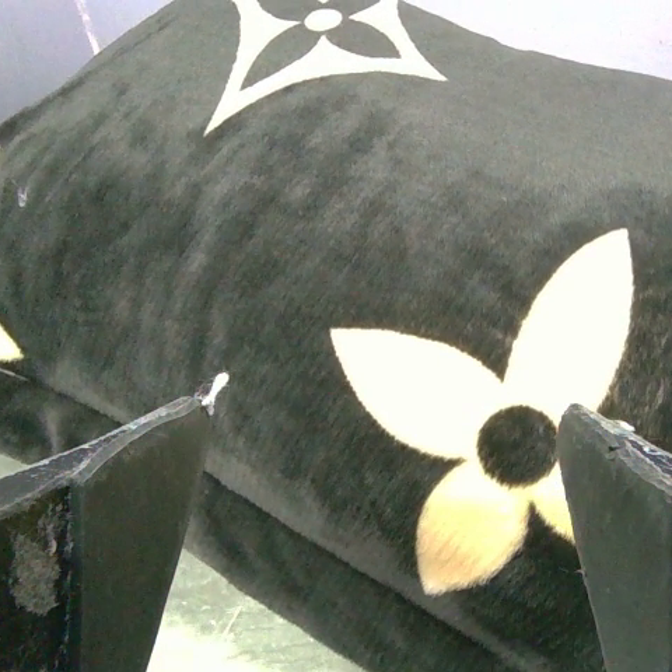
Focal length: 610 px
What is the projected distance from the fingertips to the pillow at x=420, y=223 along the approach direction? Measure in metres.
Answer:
Still 0.114 metres.
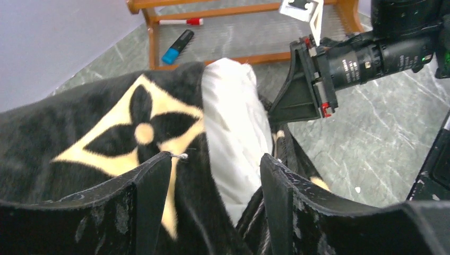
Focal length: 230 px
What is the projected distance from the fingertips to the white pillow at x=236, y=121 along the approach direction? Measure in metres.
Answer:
Still 0.076 metres.
